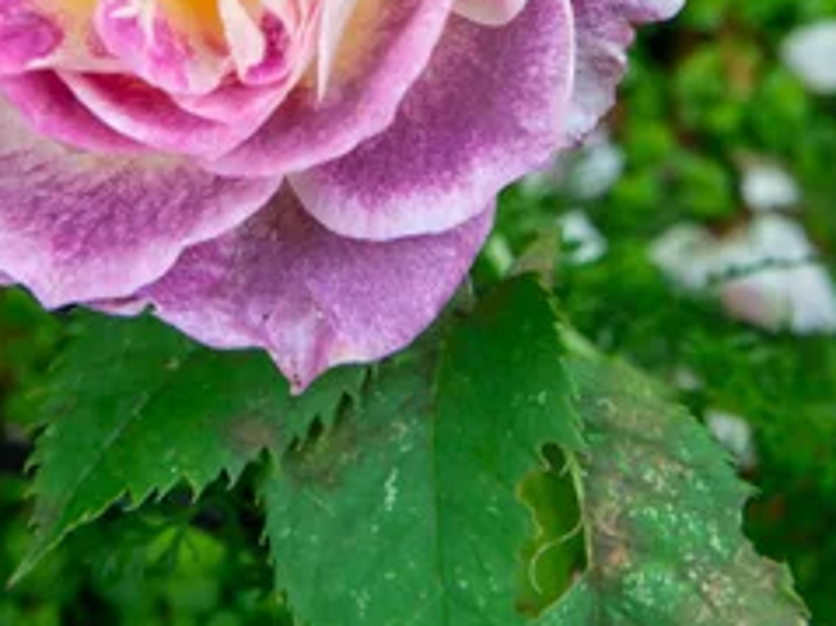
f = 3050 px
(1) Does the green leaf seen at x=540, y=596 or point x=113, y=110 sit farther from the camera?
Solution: The green leaf seen at x=540, y=596
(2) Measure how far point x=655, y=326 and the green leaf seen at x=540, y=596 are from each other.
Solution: 3.7 inches
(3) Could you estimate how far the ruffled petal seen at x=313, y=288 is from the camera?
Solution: 10.1 inches
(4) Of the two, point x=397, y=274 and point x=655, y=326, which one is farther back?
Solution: Point x=655, y=326
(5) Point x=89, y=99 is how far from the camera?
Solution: 9.7 inches
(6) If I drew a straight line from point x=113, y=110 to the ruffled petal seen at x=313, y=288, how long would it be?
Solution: 0.9 inches
